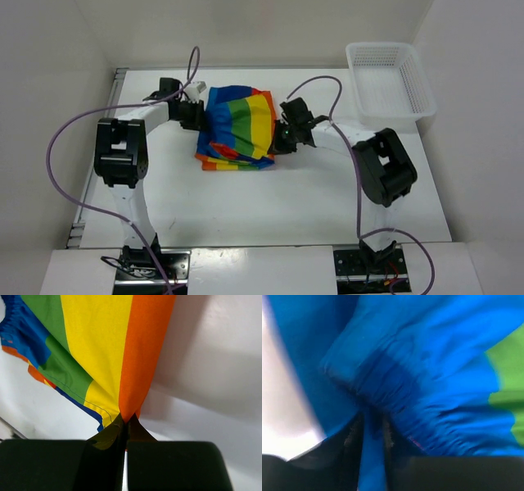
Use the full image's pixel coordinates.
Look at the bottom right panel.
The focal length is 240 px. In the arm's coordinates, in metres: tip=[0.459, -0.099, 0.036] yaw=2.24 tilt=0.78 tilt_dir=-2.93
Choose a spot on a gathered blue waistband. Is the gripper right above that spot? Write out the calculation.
Gathered blue waistband: pixel (429, 404)
Spot straight below the gripper: (367, 411)
Gap right in the picture: about 0.050 m
Gap up in the picture: about -0.001 m
Picture right, in the arm's axes = (cos(yaw), sin(yaw)) = (cos(2.24), sin(2.24)) = (-0.620, 0.784)
Picture up, in the arm's axes = (-sin(yaw), cos(yaw)) = (-0.784, -0.620)
Move = gap right * picture right + gap up * picture up = 0.050 * (-0.620, 0.784) + (-0.001) * (-0.784, -0.620) = (-0.030, 0.040) m
Goal = tip + move = (0.459, -0.099) + (-0.030, 0.040) = (0.429, -0.059) m
Length of the move = sqrt((-0.030)^2 + 0.040^2) = 0.050 m
Lined up (within 0.02 m)? 0.050 >= 0.02, so no
